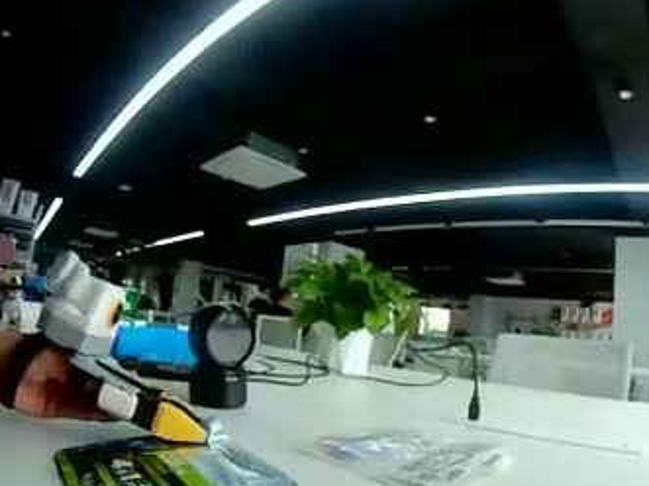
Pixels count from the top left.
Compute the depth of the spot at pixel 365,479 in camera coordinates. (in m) It's roughly 0.28 m from the lens.
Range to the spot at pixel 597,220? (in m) The spot at pixel 597,220 sits about 4.12 m away.
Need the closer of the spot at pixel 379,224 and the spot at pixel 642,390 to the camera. The spot at pixel 642,390 is the nearer one.
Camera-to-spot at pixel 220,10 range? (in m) Roughly 2.33 m.
